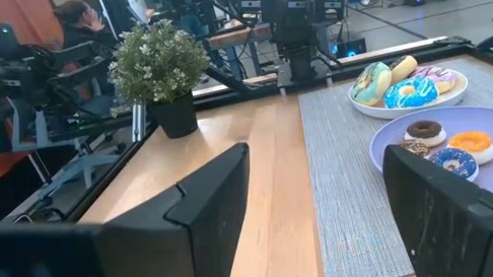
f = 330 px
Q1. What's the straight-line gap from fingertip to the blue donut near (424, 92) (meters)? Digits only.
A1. 0.438

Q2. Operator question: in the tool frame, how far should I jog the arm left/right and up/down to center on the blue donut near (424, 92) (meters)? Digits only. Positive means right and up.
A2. [0.196, -0.092]

